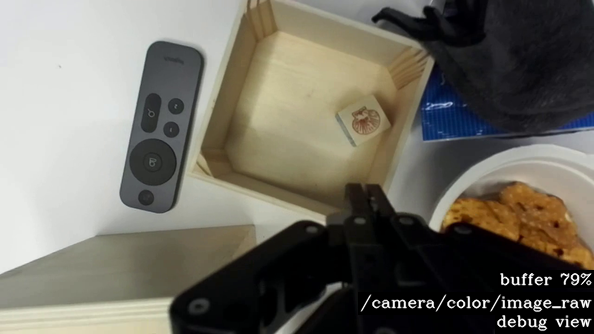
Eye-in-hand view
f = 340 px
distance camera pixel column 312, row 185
28.4 centimetres

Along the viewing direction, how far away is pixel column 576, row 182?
23.9 centimetres

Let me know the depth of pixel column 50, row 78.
28.7 centimetres

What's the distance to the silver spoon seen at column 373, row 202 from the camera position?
14.7 centimetres

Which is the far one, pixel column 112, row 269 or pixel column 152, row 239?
pixel column 152, row 239

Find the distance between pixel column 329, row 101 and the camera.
28.0 centimetres

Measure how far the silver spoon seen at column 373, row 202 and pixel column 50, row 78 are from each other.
29.3 centimetres

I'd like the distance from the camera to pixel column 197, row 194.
28.8 centimetres

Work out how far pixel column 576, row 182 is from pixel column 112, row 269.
30.9 centimetres

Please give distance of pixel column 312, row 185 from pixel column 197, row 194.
9.8 centimetres

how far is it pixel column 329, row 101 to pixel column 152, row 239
17.7 centimetres

